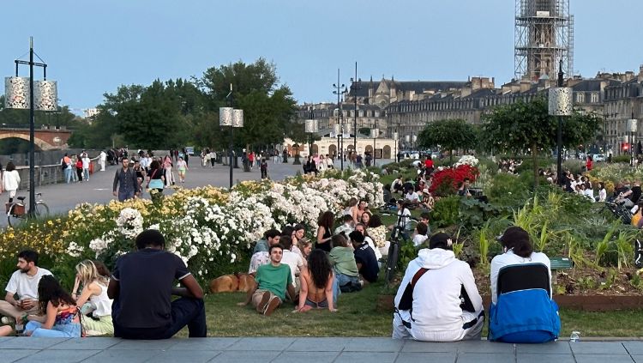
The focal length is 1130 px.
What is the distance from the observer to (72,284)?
1407 centimetres

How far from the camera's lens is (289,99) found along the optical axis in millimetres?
75938

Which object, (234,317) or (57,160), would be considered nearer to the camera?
(234,317)

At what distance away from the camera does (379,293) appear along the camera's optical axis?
1356 centimetres

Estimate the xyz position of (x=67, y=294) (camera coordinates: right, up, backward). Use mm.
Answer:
(-2408, -1072, -10664)

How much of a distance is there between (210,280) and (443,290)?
23.6 ft

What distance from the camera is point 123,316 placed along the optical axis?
9156 mm

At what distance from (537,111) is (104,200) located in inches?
547

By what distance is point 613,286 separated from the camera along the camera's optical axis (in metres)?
13.0

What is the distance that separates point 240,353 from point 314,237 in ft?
40.9

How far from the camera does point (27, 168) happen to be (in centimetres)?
4162

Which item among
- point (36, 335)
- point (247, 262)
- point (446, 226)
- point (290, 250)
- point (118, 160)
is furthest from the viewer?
point (118, 160)

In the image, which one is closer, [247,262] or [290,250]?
[290,250]

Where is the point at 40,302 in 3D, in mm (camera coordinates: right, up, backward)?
(-2648, -1140, -10617)

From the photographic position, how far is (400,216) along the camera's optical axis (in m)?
20.8

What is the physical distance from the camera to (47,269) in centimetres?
1497

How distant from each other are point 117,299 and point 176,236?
5.66 m

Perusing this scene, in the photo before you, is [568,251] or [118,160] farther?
[118,160]

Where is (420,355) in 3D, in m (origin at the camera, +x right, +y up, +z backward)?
(0.74, -1.31, -8.45)

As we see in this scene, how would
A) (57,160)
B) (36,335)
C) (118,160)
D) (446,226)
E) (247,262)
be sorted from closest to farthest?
(36,335), (247,262), (446,226), (57,160), (118,160)

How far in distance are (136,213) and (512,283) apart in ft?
22.5

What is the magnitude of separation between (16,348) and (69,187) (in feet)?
108

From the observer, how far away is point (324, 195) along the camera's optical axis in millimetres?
23797
